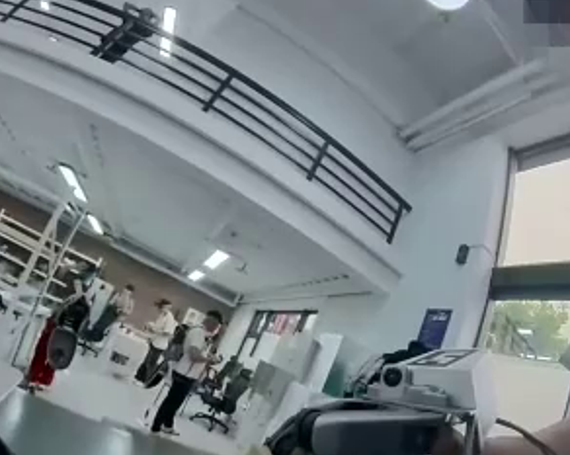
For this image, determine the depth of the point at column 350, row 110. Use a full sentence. From the lens, the point at column 350, row 110 is about 4.1 meters away.
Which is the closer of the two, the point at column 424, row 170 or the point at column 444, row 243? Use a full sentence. Of the point at column 424, row 170 and the point at column 444, row 243, the shallower in depth is the point at column 444, row 243.
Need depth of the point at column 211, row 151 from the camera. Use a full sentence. The depth of the point at column 211, row 151 is 2.8 meters.
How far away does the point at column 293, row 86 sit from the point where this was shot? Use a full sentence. As far as I can tell, the point at column 293, row 86 is 3.8 meters from the camera.
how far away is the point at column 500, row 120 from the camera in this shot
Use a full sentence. The z-distance from the camera to the point at column 500, row 120 is 3.3 meters.
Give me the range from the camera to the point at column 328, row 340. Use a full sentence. The camera depth at the point at column 328, row 340 is 3.2 meters.
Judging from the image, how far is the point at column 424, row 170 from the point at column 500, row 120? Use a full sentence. The segment joining the point at column 424, row 170 and the point at column 500, row 120 has a length of 1.2 meters.
